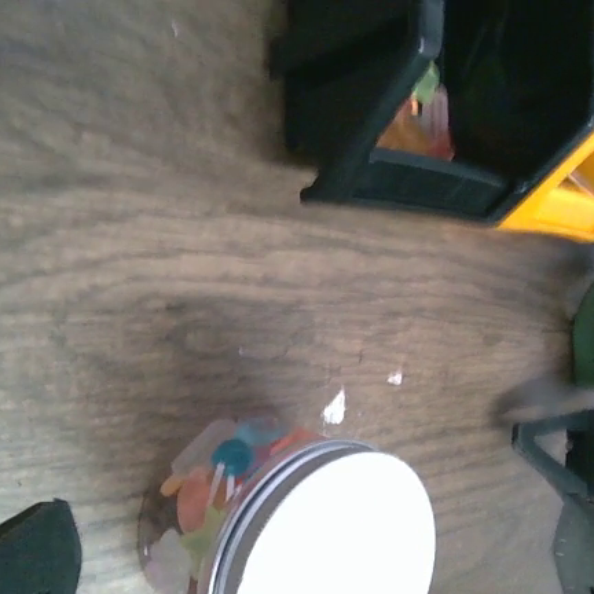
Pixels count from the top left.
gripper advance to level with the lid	4.3 centimetres
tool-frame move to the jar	left: 0.8 centimetres, down: 4.2 centimetres and forward: 3.9 centimetres
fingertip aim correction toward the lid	right: 0.4 centimetres and down: 5.8 centimetres
